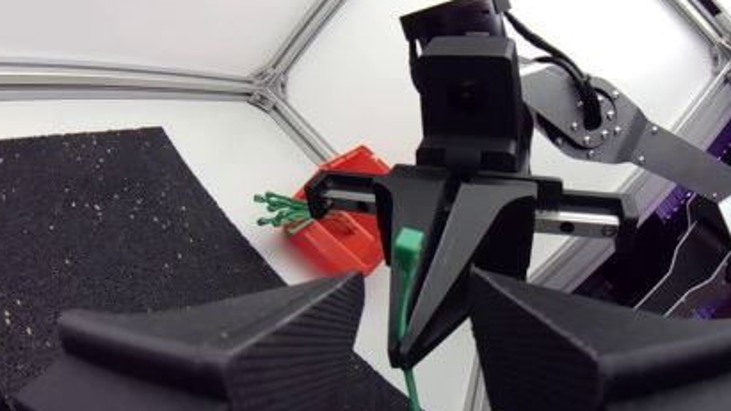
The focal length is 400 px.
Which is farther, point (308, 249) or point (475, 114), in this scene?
point (308, 249)

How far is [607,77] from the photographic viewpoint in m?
0.641

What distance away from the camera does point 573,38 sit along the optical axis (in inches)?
25.52

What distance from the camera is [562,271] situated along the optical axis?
2.312 ft

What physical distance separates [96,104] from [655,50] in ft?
3.180

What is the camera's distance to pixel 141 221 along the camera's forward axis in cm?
39.2

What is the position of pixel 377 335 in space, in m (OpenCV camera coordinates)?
(0.014, 0.184, 0.550)

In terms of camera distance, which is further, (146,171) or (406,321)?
(146,171)

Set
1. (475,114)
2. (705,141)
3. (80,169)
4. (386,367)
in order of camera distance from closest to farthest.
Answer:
(475,114) < (80,169) < (386,367) < (705,141)

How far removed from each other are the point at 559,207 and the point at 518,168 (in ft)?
0.092

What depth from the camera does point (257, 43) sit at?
0.753 meters

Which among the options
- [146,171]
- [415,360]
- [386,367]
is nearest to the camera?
[415,360]

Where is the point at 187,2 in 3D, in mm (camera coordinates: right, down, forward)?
(-291, -308, 534)

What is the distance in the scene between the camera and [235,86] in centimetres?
75.2

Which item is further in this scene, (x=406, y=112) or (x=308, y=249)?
(x=406, y=112)

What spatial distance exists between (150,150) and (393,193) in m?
0.433

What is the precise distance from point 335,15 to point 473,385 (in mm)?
767

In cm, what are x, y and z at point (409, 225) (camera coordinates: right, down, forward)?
(1.7, 0.8, 15.5)

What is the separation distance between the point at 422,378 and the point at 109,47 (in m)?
0.660

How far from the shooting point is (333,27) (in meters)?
0.808

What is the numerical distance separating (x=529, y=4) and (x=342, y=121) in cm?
45.6

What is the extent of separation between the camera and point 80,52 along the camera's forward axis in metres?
0.437

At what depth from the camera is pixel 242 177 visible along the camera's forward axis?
61.9cm
